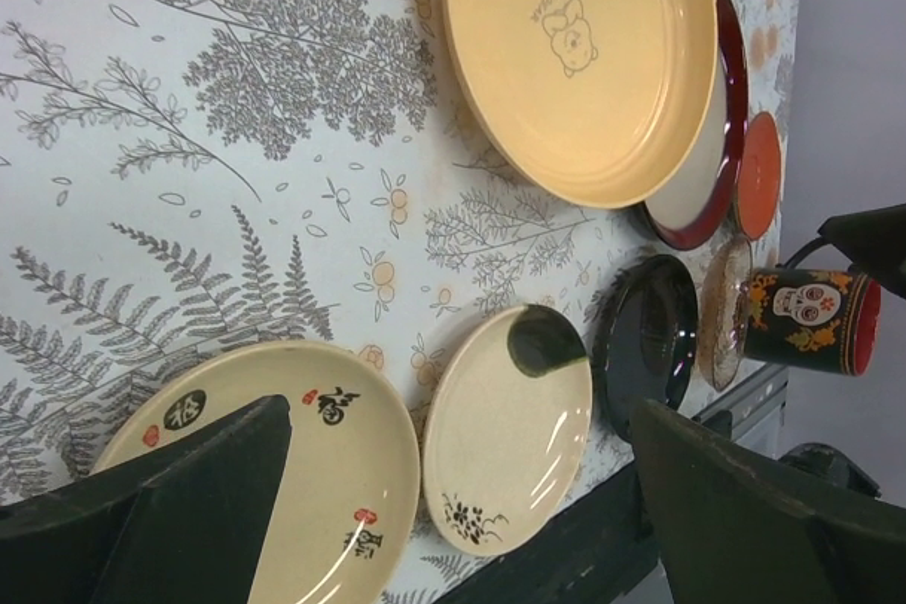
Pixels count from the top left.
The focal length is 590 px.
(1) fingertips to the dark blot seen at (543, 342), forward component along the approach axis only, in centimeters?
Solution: 14.9
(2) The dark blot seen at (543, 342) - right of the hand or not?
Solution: yes
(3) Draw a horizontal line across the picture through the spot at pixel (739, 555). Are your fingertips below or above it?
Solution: above
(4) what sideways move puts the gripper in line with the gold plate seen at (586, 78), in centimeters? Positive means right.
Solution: 7.1
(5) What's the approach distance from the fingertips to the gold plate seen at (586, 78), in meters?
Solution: 0.253
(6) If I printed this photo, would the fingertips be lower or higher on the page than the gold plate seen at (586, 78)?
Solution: lower
